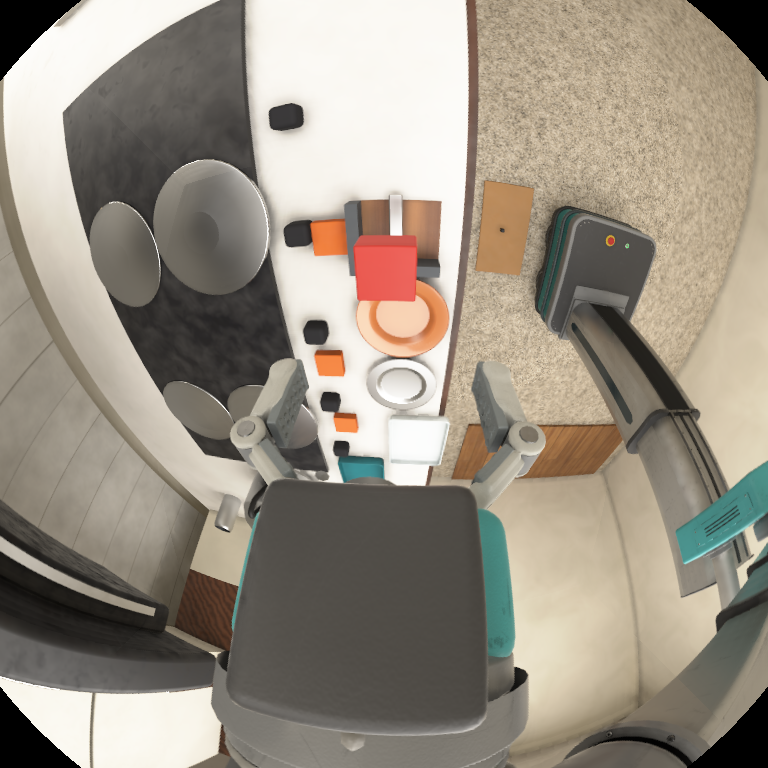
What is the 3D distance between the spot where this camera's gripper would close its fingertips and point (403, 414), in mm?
510

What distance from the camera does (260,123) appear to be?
25.7cm

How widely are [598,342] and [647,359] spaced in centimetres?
20.5

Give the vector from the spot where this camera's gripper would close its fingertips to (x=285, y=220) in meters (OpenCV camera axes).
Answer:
(-0.143, -0.229, 0.240)

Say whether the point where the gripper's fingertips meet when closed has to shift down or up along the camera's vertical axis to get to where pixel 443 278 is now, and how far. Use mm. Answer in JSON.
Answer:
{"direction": "up", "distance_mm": 151}

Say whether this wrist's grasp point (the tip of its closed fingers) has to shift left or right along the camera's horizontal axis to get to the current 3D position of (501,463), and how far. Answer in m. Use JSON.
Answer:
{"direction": "right", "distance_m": 0.032}

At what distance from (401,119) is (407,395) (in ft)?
1.544

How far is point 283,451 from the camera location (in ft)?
2.465

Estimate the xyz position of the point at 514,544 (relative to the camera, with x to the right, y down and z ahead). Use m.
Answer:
(1.108, 1.363, 2.078)

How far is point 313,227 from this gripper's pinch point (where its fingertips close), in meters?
0.325

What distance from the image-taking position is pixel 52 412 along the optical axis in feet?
1.977

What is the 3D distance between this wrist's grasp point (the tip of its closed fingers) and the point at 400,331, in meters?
0.365

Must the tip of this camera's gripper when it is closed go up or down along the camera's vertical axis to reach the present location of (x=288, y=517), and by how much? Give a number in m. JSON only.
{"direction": "down", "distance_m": 0.023}

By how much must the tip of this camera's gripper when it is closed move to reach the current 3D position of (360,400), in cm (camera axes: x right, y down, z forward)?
(-5.1, 3.9, 48.5)

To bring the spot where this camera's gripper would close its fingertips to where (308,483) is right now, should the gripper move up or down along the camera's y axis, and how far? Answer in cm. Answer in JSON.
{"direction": "down", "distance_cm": 1.9}

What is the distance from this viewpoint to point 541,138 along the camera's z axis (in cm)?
80.1

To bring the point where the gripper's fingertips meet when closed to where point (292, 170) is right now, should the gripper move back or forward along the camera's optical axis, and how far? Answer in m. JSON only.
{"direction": "forward", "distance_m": 0.189}

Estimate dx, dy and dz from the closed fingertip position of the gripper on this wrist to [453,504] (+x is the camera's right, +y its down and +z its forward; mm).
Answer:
(7, 21, -83)

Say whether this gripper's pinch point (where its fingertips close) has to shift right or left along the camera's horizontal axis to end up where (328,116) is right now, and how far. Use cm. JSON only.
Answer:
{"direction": "left", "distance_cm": 7.1}

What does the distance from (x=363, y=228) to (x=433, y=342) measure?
20.9 centimetres
